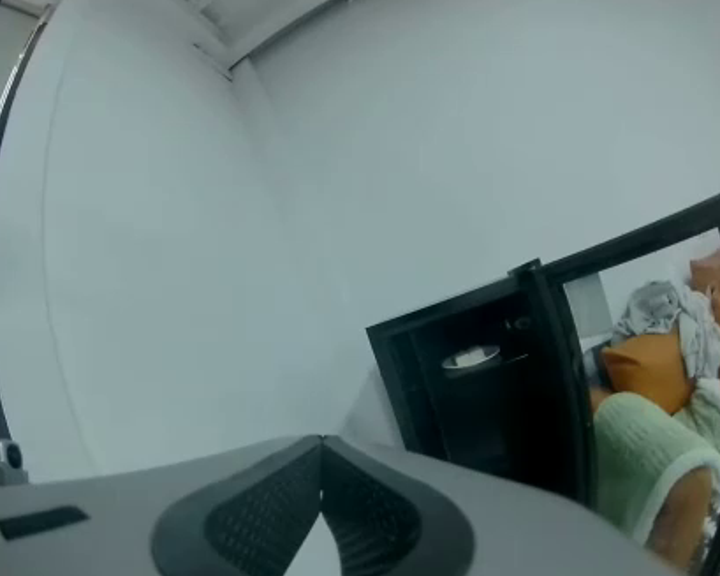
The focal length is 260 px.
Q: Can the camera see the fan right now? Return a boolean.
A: false
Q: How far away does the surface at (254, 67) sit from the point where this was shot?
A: 1.256 meters
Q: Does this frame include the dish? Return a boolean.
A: true
